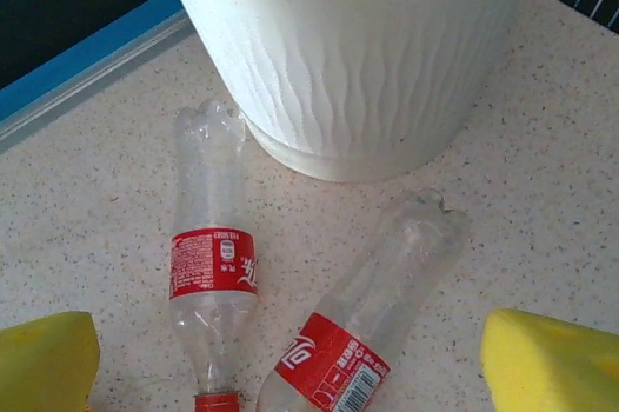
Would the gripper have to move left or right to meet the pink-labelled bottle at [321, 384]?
Going by the photo, right.
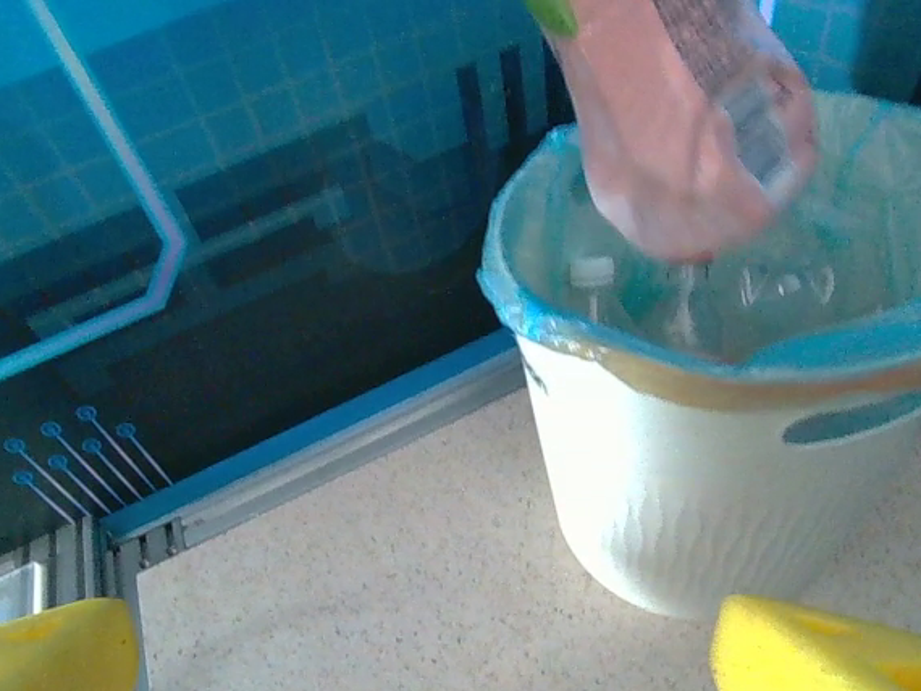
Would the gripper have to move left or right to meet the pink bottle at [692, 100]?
Going by the photo, right.
